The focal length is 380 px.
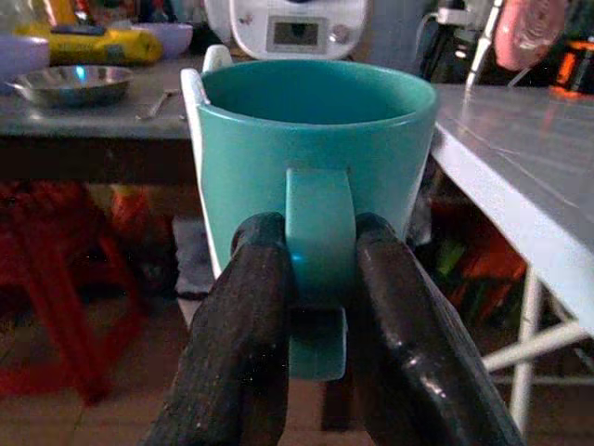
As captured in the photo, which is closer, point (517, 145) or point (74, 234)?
point (517, 145)

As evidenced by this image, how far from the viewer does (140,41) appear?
74.5 cm

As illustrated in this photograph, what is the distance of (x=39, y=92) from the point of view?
19.08 inches

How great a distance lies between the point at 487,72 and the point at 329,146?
31.81 inches

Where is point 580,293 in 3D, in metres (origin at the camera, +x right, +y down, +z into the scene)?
(0.174, 0.047, 0.229)

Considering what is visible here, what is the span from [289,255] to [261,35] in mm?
807

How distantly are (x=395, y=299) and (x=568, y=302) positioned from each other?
0.239 meters

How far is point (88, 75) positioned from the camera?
0.592 m

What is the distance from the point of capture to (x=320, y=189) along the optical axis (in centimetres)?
8.5

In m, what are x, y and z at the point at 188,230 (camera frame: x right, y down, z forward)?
(-0.307, 0.041, 1.075)

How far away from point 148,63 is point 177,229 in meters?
0.461

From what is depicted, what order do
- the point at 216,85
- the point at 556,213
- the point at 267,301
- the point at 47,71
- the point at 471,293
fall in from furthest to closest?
the point at 471,293
the point at 47,71
the point at 556,213
the point at 216,85
the point at 267,301

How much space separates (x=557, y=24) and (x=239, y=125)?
2.685 ft

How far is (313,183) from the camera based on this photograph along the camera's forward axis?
0.285ft

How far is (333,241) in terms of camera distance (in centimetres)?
7.8

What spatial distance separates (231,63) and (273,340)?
0.141m

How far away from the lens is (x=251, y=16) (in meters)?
0.795

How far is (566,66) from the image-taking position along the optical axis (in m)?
0.690

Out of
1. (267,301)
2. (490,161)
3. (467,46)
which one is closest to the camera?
(267,301)

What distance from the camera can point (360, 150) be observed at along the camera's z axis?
9.1cm

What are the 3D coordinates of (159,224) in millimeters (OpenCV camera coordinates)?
(-411, 23, 1128)

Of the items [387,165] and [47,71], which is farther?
[47,71]

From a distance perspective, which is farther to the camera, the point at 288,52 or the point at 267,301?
the point at 288,52
